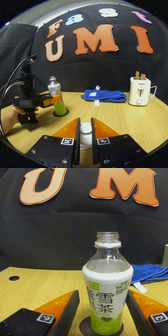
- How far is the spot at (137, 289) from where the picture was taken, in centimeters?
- 30.7 cm
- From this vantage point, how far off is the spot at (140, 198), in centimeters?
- 37.3 cm
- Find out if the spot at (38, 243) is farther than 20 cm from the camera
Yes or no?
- yes
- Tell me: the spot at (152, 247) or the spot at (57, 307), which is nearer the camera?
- the spot at (57, 307)
